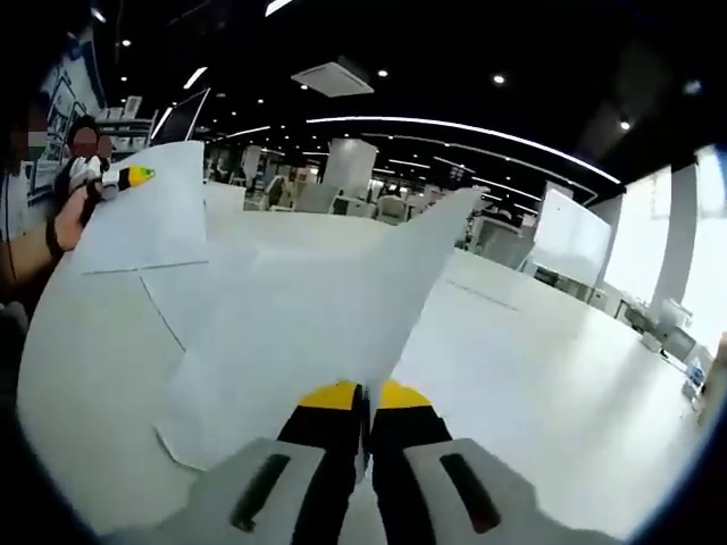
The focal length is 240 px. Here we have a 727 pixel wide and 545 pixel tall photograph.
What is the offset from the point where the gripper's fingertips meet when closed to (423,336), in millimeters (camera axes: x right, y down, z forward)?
(42, 0, 80)

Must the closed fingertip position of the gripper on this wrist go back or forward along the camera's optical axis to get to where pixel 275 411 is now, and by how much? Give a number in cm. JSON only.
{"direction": "back", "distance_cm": 2.9}

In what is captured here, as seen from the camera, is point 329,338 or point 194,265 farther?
point 194,265

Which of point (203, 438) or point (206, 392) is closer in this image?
point (203, 438)

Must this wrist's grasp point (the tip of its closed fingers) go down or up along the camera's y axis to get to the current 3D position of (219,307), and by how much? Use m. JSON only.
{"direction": "up", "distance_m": 0.030}

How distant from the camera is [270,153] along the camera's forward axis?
460.9cm

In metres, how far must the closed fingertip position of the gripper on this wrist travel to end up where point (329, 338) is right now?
0.06

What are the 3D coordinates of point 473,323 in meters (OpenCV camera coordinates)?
(0.131, 0.057, 0.262)

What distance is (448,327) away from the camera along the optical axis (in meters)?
0.23

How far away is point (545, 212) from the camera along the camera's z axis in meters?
1.33

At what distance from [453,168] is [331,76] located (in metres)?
2.10

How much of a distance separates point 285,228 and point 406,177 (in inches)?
208.54

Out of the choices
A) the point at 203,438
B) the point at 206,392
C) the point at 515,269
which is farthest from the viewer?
the point at 515,269

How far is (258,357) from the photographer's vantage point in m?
0.13

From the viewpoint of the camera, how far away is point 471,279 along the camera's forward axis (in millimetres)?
470

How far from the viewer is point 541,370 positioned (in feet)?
0.59

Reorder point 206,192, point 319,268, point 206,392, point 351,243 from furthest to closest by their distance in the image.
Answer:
point 206,192, point 351,243, point 319,268, point 206,392

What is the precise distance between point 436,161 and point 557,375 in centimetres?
300.5

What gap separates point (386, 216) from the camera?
3659 mm

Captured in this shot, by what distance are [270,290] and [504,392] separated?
0.748 ft

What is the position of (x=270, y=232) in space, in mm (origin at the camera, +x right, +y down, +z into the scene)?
(-187, -88, 451)

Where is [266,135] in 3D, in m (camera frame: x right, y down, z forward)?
(-2.194, -3.161, 4.388)

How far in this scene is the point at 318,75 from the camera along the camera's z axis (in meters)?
2.37

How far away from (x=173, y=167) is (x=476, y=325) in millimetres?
499

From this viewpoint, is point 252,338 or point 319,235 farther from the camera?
point 319,235

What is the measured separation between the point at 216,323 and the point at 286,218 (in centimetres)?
54.8

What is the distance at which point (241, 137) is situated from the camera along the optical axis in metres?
4.37
